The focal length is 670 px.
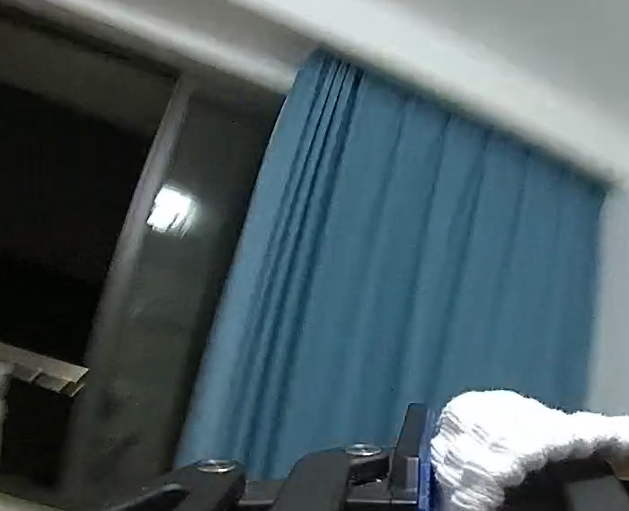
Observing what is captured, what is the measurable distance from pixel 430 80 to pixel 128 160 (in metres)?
1.05

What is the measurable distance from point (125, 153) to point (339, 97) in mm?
760

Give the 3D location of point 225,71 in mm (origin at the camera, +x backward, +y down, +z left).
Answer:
(-2212, -621, 317)

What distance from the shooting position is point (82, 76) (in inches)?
87.87

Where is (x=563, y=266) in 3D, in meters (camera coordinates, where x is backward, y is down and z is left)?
(-2.203, 0.037, -0.861)

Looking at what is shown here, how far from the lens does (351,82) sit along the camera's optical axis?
2136 millimetres

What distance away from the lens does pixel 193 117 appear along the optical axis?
2.26 m

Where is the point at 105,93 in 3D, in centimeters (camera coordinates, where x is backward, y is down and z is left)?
(-224.1, -56.1, 75.6)

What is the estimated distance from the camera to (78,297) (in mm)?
2076

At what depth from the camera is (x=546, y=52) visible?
1.98 metres

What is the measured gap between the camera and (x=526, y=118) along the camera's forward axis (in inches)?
82.90

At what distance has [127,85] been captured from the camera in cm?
226.2

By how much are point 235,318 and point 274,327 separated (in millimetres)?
124

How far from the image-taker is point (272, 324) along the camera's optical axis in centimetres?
190.9

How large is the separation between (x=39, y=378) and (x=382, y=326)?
1.11 meters

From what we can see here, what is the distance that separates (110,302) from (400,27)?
125.2 cm

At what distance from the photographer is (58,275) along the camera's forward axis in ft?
6.83

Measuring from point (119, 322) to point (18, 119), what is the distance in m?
0.82
